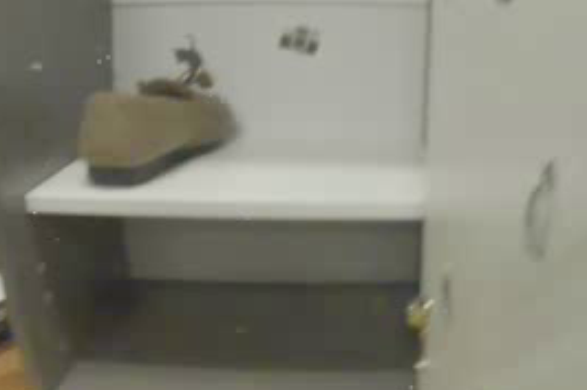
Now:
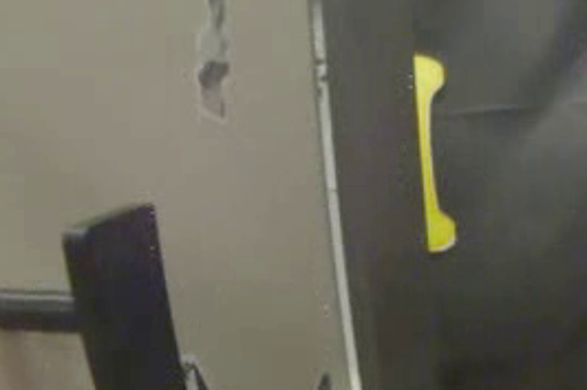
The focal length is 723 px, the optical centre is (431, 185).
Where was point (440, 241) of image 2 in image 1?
hidden
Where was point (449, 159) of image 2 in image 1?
hidden
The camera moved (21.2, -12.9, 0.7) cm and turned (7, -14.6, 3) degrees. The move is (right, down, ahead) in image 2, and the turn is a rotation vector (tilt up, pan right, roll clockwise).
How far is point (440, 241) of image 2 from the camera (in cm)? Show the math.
In image 1: hidden, so can't triangulate
Estimated depth ~ 105.8 cm
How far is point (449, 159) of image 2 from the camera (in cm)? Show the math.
In image 1: hidden, so can't triangulate
Estimated depth ~ 103.9 cm
